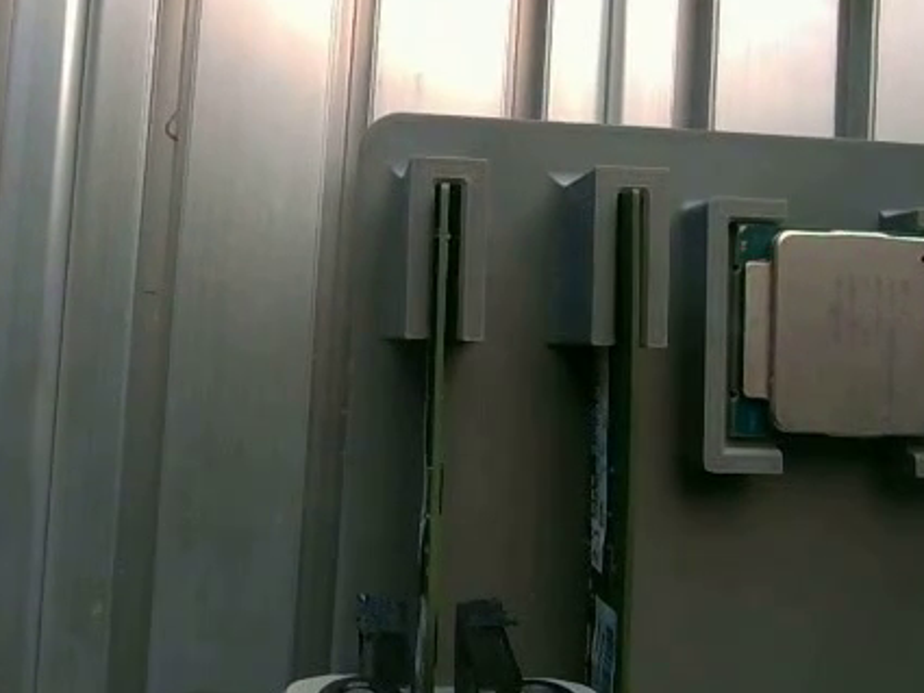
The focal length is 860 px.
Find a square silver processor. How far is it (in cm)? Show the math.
Pixel: (857, 296)
Edges: (855, 436), (859, 234)
Apparent size = √((859 − 855)² + (436 − 234)²) = 202 px
Physical size ≈ 4.2 cm
Depth = focal length × physical size / apparent size = 860 × 4.2 / 202 = 17.9 cm
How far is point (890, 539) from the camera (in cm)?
19.2
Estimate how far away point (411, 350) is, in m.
0.19
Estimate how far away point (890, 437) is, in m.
0.19
